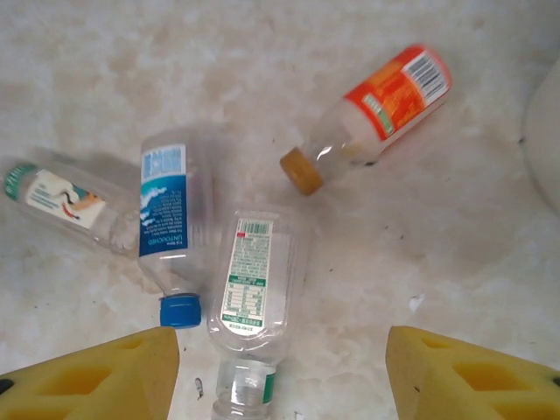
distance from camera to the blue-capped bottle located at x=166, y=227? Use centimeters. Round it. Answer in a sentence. The range from the camera to the blue-capped bottle located at x=166, y=227 is 26 cm.
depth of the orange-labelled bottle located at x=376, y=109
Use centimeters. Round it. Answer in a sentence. Measured from the camera, the orange-labelled bottle located at x=376, y=109 is 27 cm away.
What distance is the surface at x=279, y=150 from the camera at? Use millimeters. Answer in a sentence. The camera sees the surface at x=279, y=150 at a depth of 334 mm.
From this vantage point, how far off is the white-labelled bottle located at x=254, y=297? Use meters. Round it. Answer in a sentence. The white-labelled bottle located at x=254, y=297 lies at roughly 0.23 m from the camera.
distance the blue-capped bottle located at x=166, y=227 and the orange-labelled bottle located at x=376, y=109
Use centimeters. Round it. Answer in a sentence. The actual distance between the blue-capped bottle located at x=166, y=227 and the orange-labelled bottle located at x=376, y=109 is close to 18 cm.
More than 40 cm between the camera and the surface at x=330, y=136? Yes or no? no
